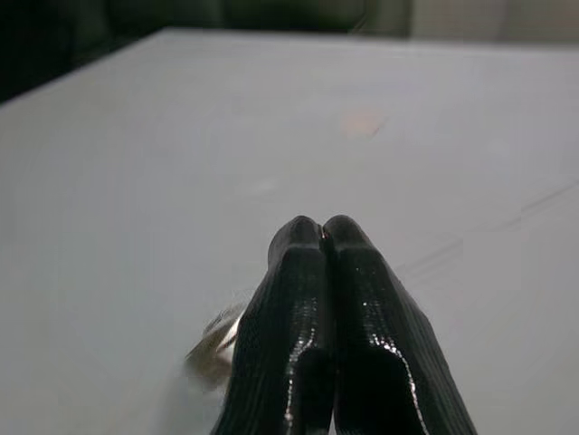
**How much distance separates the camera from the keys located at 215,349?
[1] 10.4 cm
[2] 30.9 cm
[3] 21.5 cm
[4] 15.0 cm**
4

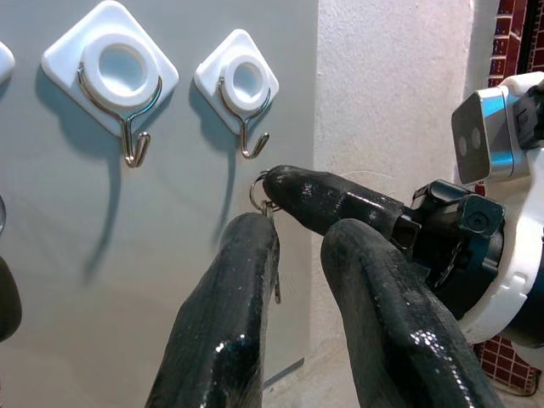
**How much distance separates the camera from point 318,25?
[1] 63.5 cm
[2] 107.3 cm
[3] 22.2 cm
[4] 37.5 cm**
3

